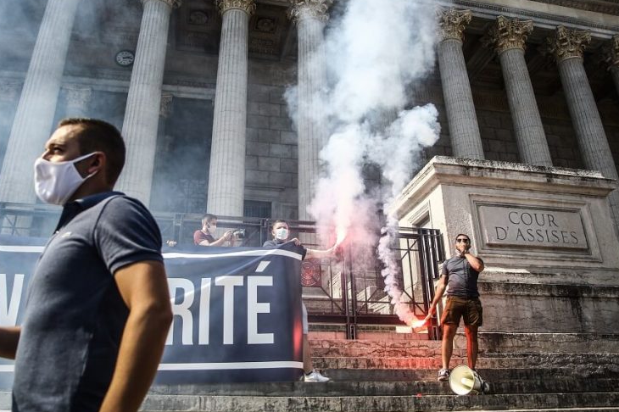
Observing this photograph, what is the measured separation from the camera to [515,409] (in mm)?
4811

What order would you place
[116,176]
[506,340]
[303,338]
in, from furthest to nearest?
[506,340]
[303,338]
[116,176]

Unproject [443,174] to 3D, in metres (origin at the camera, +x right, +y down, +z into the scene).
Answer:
(2.05, -0.50, 7.19)

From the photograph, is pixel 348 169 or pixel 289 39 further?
pixel 289 39

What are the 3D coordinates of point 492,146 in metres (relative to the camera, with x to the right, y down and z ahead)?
(8.51, -2.81, 21.84)

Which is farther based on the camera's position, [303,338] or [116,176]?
[303,338]

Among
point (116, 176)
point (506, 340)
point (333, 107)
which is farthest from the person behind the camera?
point (333, 107)

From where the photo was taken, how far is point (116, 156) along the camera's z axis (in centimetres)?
181

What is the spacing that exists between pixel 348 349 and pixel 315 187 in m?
8.16

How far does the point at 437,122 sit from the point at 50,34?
15.9 m

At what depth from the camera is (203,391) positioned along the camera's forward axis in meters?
4.83

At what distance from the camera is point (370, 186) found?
18503 mm

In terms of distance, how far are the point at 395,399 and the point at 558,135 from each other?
2220 centimetres

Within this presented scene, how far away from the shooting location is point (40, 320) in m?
1.42

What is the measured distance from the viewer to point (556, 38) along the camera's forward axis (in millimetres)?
18826

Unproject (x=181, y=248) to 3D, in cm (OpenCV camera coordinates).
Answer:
(-161, 54, 568)

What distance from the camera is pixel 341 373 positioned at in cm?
552

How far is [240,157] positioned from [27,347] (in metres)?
13.0

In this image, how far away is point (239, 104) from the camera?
14.8m

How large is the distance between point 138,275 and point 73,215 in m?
0.47

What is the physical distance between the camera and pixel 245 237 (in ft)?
34.8

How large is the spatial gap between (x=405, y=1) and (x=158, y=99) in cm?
987

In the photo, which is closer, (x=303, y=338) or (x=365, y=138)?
(x=303, y=338)
